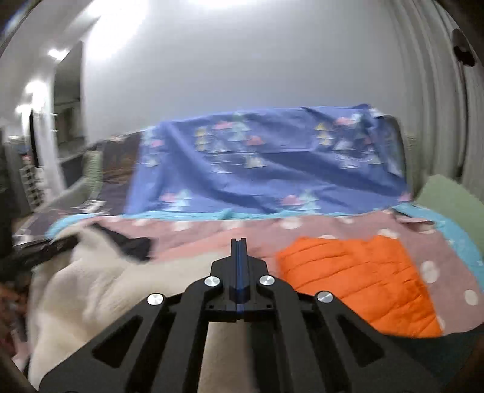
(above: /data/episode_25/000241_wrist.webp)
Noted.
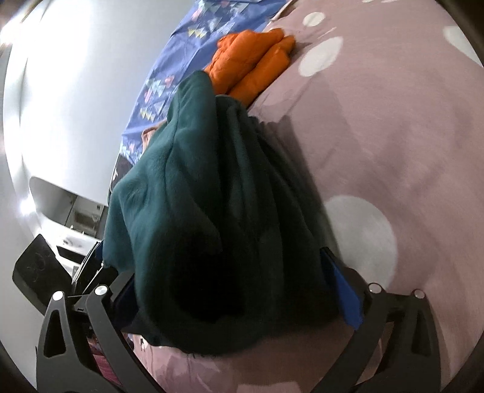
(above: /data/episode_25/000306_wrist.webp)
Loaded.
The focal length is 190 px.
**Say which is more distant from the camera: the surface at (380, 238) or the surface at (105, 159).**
The surface at (105, 159)

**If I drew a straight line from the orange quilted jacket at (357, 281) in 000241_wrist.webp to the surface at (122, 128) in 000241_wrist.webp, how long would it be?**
1.597 m

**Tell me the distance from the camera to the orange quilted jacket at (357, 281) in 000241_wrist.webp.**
0.229 m

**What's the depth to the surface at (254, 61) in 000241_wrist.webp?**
0.899 m

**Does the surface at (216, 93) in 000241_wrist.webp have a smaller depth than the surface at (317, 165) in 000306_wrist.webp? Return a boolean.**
False

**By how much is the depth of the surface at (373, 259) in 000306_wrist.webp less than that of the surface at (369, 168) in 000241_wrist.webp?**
0.665 m

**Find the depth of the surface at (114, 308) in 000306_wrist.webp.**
0.058 m

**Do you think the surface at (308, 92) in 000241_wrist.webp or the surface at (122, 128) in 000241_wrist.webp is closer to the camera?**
The surface at (308, 92) in 000241_wrist.webp

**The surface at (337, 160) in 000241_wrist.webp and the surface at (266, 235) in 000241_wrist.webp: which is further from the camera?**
The surface at (337, 160) in 000241_wrist.webp

